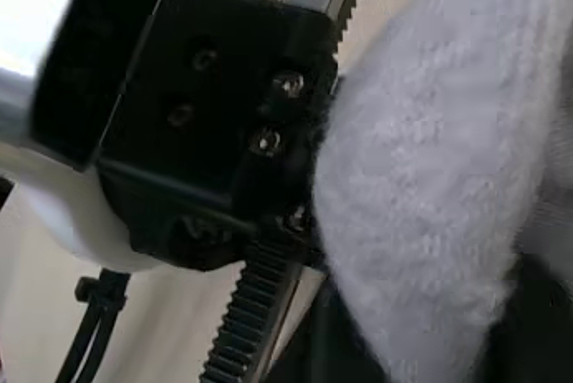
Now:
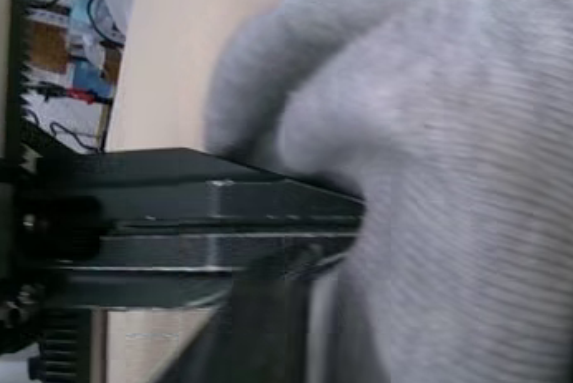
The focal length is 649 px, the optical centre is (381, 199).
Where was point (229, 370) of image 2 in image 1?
on the gripper
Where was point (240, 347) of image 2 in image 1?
on the gripper
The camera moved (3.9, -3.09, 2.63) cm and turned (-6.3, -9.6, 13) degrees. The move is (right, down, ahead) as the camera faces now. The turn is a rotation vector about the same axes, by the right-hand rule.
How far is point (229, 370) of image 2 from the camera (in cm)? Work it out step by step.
Same point in image 1: it moves with the camera, so can't triangulate
Depth ≈ 6.5 cm
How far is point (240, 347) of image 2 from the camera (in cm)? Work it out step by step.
Same point in image 1: it moves with the camera, so can't triangulate
Depth ≈ 6.7 cm
